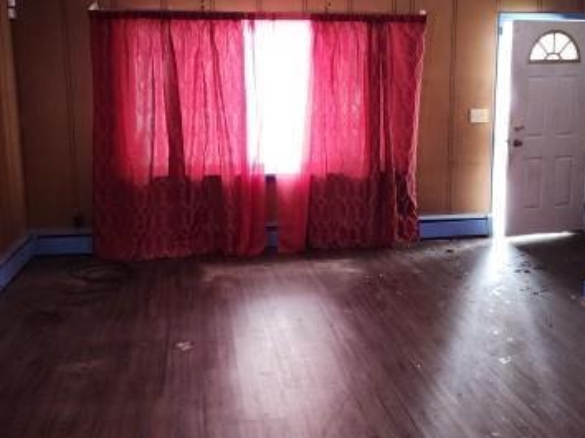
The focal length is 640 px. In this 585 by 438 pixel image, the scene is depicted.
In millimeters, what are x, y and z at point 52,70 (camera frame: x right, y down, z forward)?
(-1922, -1196, 5112)

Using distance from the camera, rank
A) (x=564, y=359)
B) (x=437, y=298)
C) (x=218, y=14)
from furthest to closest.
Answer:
(x=218, y=14), (x=437, y=298), (x=564, y=359)

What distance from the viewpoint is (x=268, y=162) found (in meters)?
5.44

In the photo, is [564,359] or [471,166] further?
[471,166]

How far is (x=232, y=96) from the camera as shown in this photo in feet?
16.9

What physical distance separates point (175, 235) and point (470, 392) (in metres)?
3.00

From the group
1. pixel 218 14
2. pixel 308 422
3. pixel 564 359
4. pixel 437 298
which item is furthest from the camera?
pixel 218 14

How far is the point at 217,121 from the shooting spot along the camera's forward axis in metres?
5.18

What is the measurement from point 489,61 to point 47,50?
3.77 meters

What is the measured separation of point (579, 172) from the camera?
5.81 meters

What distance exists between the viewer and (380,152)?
17.8ft

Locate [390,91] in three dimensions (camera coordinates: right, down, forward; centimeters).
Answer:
(84, -109, 535)

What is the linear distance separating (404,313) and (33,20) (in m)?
3.64

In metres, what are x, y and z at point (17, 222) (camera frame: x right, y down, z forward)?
(-2.13, 0.02, 5.04)

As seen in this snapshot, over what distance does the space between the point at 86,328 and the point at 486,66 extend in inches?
157

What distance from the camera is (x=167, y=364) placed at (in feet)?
11.0

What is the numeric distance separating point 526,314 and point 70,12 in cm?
406

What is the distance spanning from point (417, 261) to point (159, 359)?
245cm

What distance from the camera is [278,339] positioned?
11.9 feet

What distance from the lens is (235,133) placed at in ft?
17.2

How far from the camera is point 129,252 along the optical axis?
5.21 meters

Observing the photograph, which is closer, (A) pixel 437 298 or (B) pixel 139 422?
(B) pixel 139 422

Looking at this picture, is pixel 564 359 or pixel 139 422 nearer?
pixel 139 422
